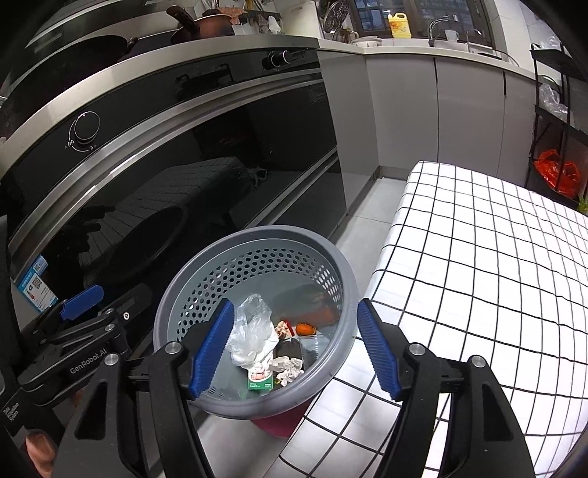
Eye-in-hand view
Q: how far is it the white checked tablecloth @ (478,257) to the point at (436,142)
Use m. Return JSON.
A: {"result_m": 0.986}
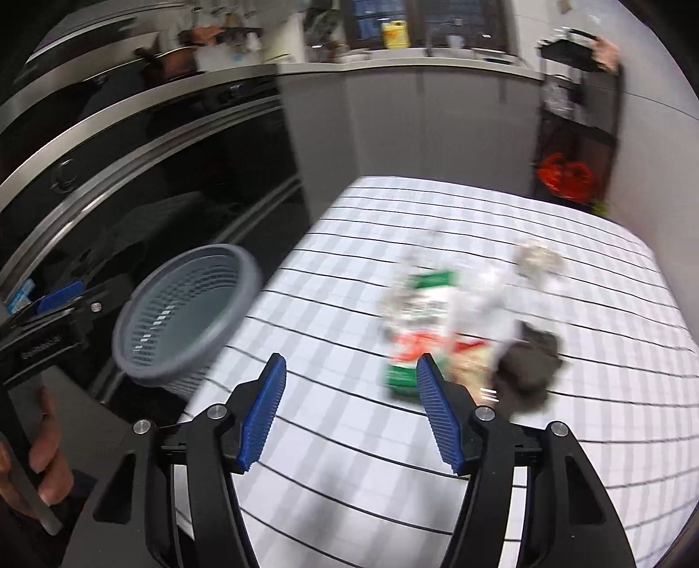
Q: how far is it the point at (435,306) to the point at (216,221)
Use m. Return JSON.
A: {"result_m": 0.574}
